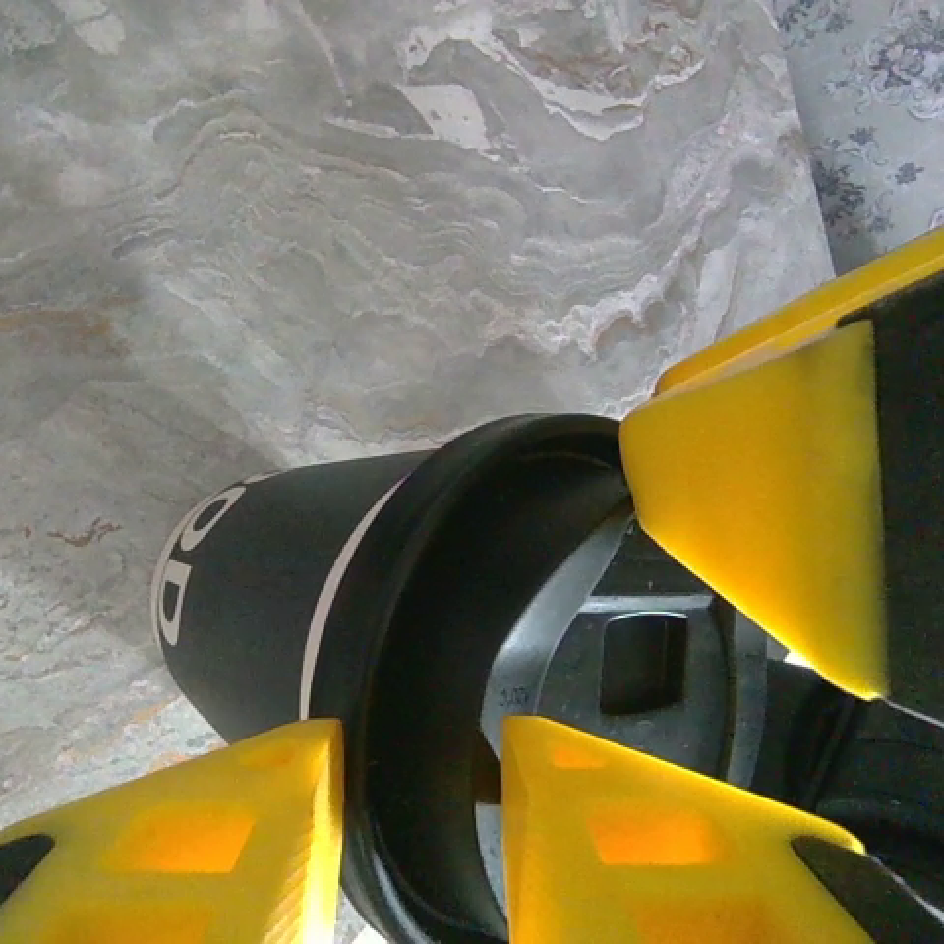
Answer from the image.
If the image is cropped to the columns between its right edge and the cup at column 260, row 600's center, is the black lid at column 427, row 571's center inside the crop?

yes

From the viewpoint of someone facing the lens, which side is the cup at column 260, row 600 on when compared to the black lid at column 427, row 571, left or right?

right

